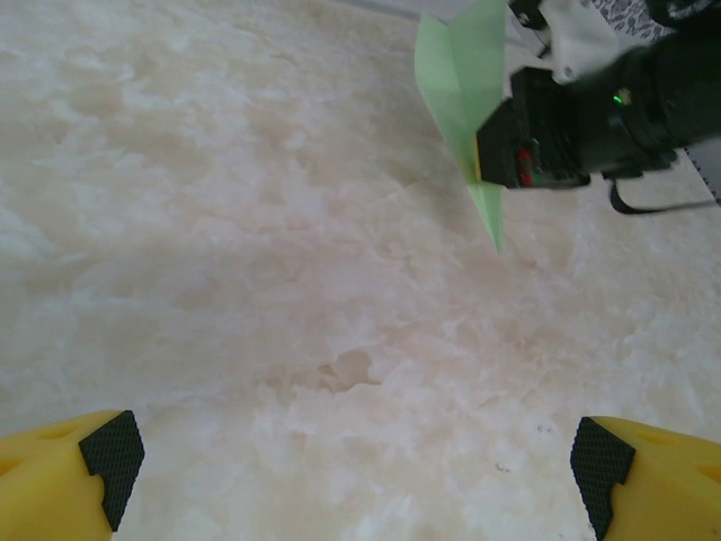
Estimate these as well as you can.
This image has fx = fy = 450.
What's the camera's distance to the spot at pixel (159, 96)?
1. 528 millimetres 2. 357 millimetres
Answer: 2
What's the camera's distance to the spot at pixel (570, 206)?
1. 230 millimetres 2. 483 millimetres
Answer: 2
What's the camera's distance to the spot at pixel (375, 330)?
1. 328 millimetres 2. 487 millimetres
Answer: 1
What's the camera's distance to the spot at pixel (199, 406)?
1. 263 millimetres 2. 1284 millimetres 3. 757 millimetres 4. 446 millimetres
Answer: 1
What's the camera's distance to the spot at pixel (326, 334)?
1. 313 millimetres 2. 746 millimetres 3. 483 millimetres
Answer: 1
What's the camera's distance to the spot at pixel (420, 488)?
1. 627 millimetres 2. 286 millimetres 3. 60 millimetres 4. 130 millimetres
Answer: 2
